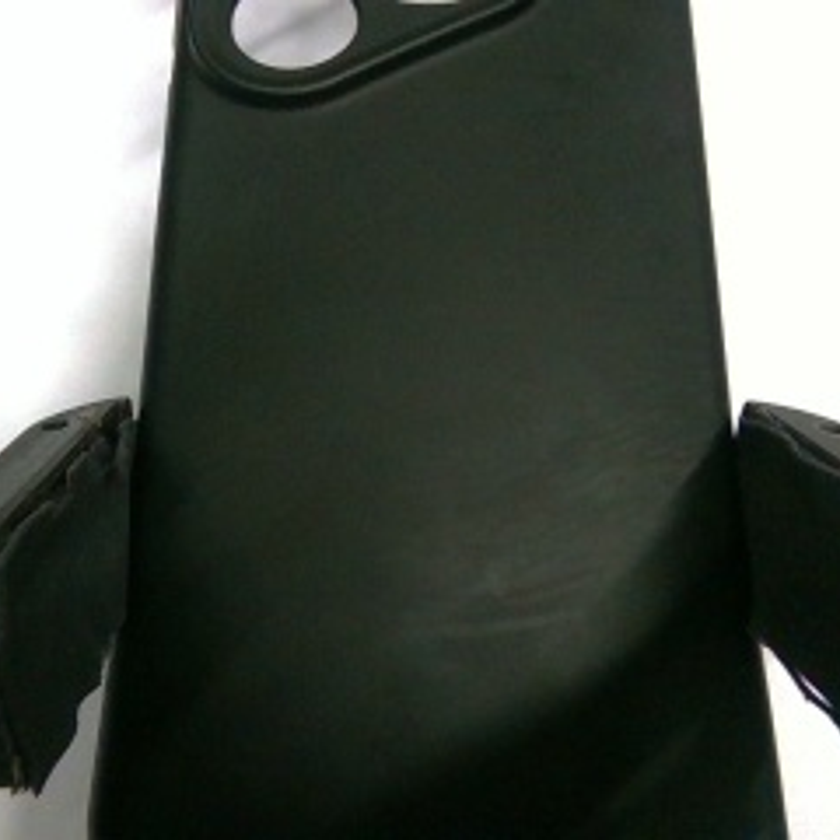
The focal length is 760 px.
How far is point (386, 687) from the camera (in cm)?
8.9
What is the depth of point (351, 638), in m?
0.091
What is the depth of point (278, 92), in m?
0.117
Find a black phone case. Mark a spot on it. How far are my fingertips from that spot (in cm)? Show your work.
Where the fingertips would meet: pixel (425, 471), depth ≈ 11.4 cm
Black phone case: pixel (439, 652), depth ≈ 9.0 cm
Ahead = object depth - fingertip depth = 9.0 - 11.4 = -2.4 cm
Right of the fingertips ≈ 0.0 cm
Down from the fingertips ≈ 2.0 cm
Straight-line distance = √(ahead² + right² + down²) = √((-2.4)² + 0.0² + 2.0²) = 3.1 cm
